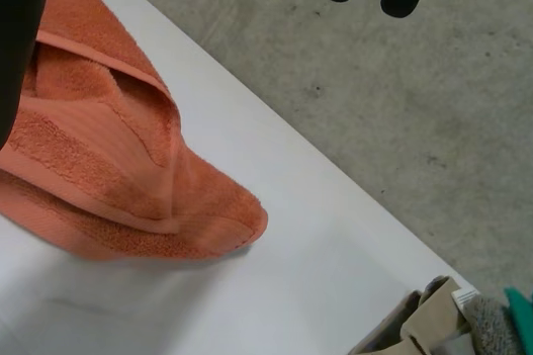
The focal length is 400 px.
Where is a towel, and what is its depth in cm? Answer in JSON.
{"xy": [95, 171], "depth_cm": 25.7}
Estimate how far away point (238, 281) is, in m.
0.316
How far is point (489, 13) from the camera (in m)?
0.530
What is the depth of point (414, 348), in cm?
29.2
